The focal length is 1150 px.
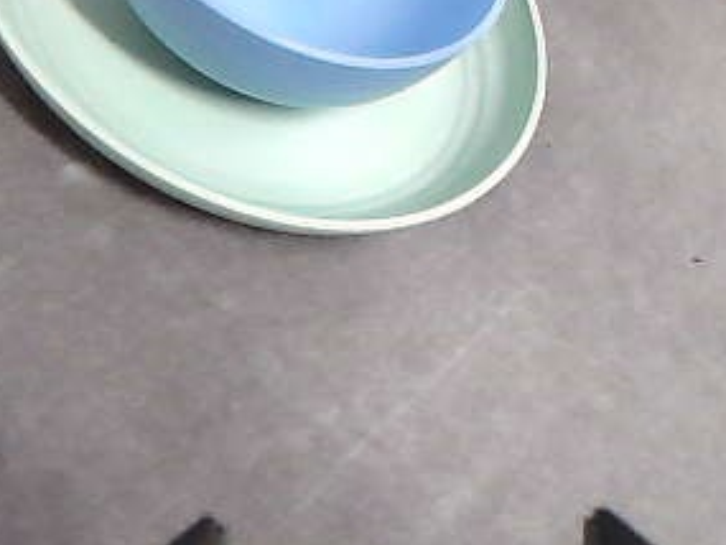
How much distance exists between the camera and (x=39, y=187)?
33.5cm

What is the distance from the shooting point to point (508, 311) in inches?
15.18

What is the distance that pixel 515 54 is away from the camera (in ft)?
1.387

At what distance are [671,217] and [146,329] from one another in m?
0.216

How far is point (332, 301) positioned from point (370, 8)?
0.111 meters

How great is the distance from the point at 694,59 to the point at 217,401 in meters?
0.282

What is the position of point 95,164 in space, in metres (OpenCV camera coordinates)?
(-0.079, -0.032, 0.347)

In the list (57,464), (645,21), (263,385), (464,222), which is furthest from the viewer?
(645,21)

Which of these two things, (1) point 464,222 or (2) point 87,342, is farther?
(1) point 464,222

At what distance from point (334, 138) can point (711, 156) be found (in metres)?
0.173

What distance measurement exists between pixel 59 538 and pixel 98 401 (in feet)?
0.126

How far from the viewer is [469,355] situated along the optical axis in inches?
14.56

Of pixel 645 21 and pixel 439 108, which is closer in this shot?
pixel 439 108

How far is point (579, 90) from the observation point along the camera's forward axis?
1.496ft

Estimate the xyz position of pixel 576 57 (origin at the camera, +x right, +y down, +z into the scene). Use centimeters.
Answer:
(8.7, -8.7, 46.5)

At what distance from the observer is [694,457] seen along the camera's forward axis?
1.273 ft

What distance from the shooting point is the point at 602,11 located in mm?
486

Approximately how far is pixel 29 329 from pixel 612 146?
0.239m

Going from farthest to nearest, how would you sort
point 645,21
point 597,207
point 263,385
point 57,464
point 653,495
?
point 645,21
point 597,207
point 653,495
point 263,385
point 57,464

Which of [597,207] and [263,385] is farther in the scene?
[597,207]

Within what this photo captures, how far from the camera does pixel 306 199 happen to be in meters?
0.366

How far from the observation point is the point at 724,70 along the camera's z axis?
50.1 cm

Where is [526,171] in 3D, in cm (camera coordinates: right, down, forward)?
(6.0, -3.7, 42.2)
